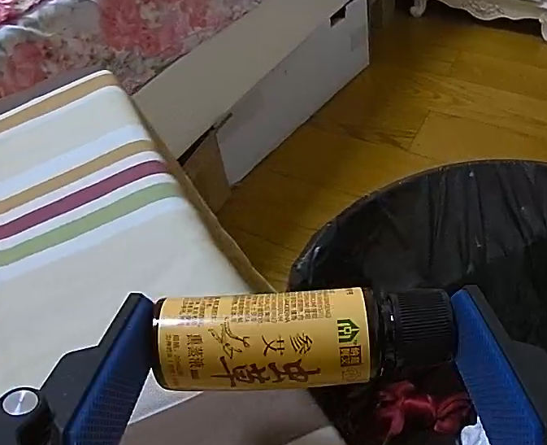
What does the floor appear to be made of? The floor appears to be made of wood.
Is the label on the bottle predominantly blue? No, it is yellowish.
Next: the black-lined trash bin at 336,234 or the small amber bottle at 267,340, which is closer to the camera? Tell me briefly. The small amber bottle, I think.
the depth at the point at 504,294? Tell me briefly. Maybe 0.309 m.
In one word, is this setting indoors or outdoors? Indoors
